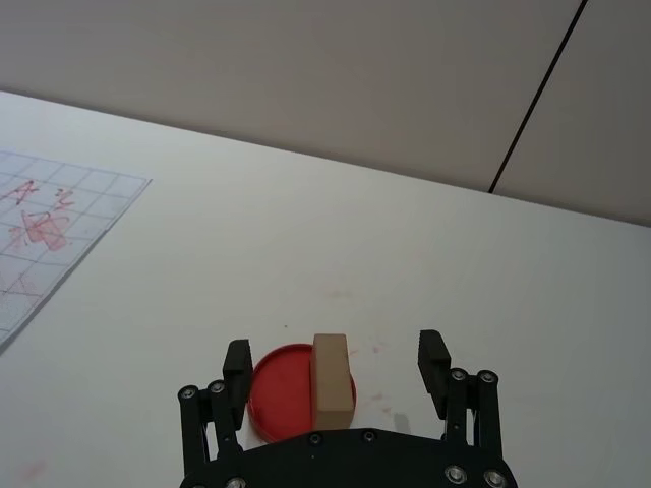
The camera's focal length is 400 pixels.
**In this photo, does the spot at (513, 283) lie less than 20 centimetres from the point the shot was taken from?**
No

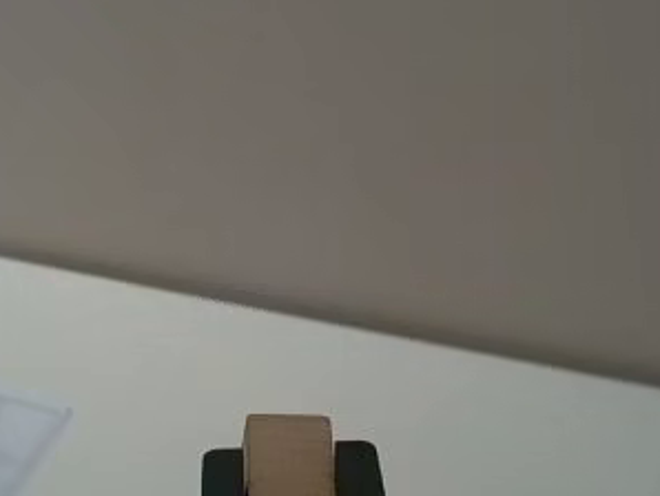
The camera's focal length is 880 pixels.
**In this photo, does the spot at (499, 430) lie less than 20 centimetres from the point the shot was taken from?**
No

